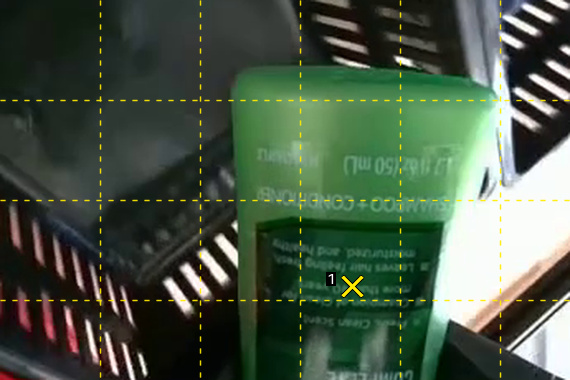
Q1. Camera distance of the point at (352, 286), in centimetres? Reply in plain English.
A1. About 7.7 centimetres from the camera.

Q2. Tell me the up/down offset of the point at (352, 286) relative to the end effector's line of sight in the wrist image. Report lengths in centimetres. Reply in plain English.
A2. Shift 2.4 centimetres up to line up.

